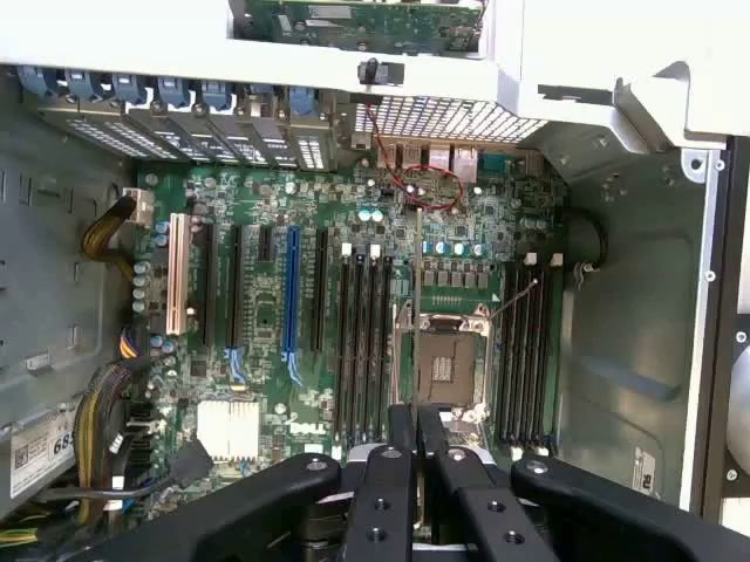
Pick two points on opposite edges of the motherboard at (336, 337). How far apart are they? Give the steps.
Actual size ≈ 30.2 cm
Endpoints: (148, 340), (553, 334)
Size in the image = sqrt((553 - 148)^2 + (340 - 334)^2) = 405 px
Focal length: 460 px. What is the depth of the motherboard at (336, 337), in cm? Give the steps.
Distance from the camera = focal length * actual size / size in the image = 460 * 30.2 / 405 = 34.3 cm
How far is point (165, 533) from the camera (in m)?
0.076
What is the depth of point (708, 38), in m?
0.375
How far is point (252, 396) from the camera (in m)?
0.343
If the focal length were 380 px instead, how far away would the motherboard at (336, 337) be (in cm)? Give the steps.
Distance from the camera = focal length * actual size / size in the image = 380 * 30.2 / 405 = 28.3 cm
